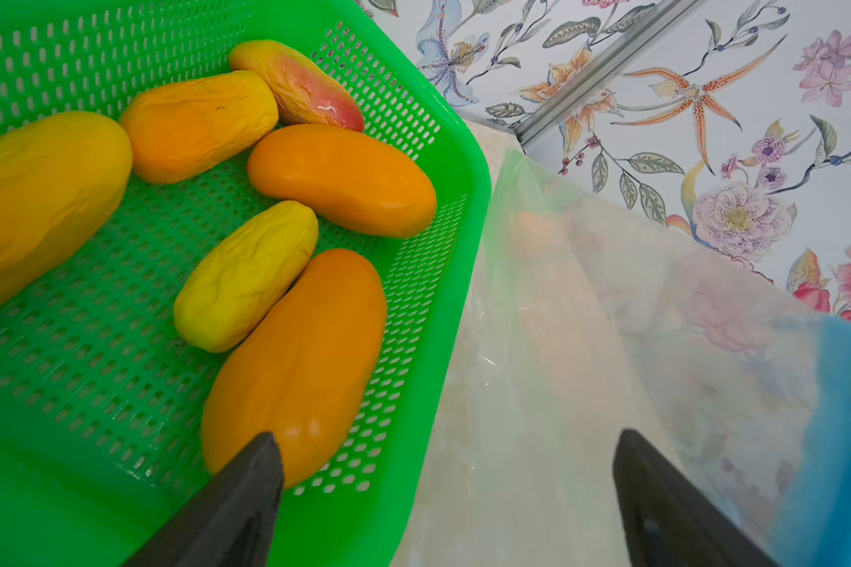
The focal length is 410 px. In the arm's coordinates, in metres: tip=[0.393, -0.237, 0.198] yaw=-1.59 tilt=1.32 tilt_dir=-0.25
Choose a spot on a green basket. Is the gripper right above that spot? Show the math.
Green basket: pixel (40, 412)
Spot straight below the gripper: (200, 549)
Error right in the picture ≈ -0.083 m
Error up in the picture ≈ 0.037 m
Picture right, in the arm's axes = (cos(yaw), sin(yaw)) = (cos(-1.59), sin(-1.59)) = (-0.019, -1.000)
Picture up, in the arm's axes = (-sin(yaw), cos(yaw)) = (1.000, -0.019)
Move = error right × picture right + error up × picture up = -0.083 × (-0.019, -1.000) + 0.037 × (1.000, -0.019) = (0.039, 0.082) m
New position = tip + move = (0.393, -0.237) + (0.039, 0.082) = (0.432, -0.155) m
Length of the move = √(0.039² + 0.082²) = 0.091 m
Lined up (within 0.02 m)? 0.091 ≥ 0.02, so no
